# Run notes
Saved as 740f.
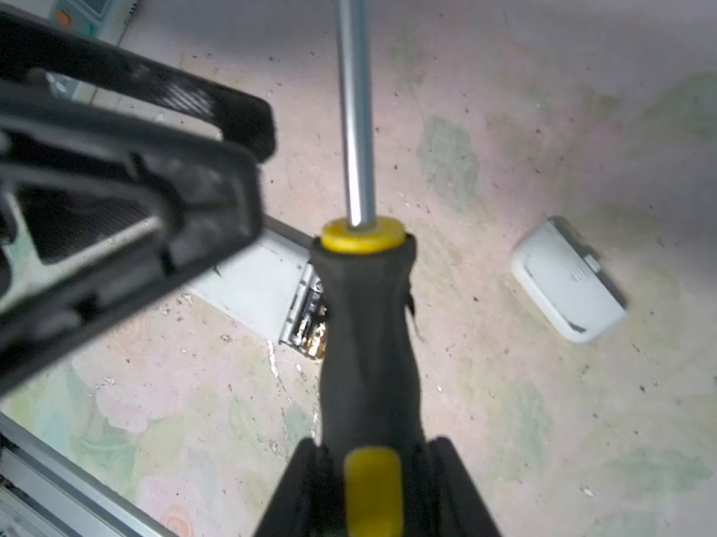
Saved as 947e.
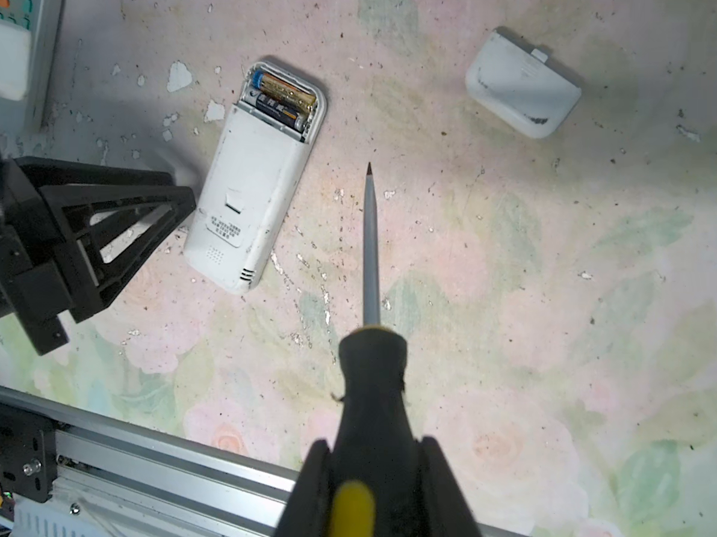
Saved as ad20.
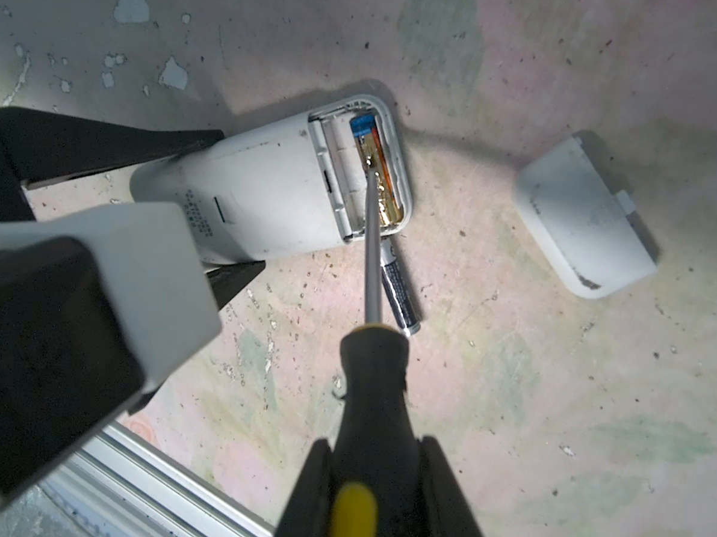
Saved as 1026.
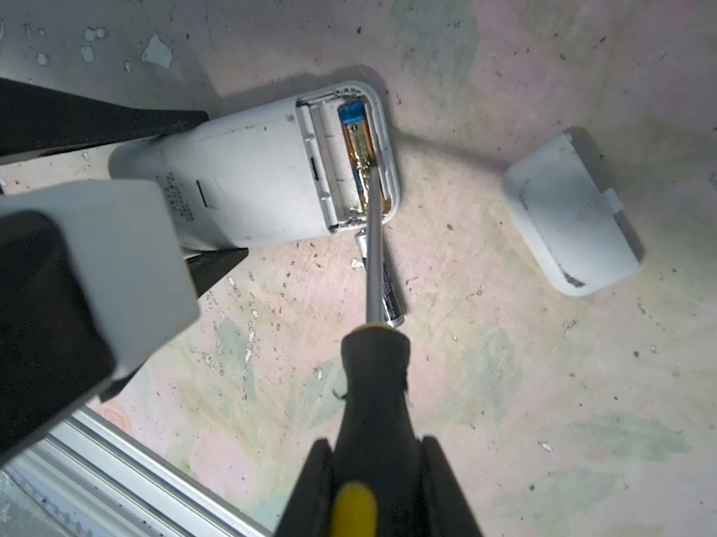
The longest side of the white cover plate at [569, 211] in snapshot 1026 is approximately 5.3 cm.
